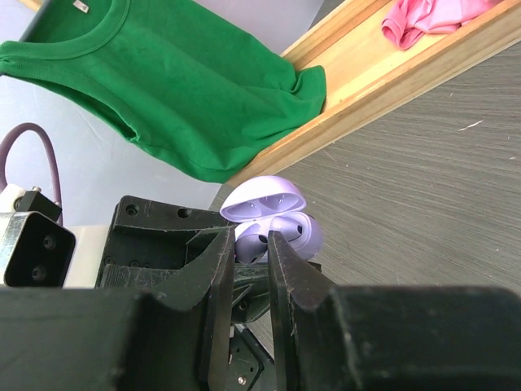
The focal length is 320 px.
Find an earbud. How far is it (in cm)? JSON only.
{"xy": [286, 226], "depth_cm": 15.4}
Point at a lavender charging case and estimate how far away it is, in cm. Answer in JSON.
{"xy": [263, 199], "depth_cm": 16.0}
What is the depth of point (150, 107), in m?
0.470
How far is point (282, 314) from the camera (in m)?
0.077
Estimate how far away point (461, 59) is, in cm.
37.6
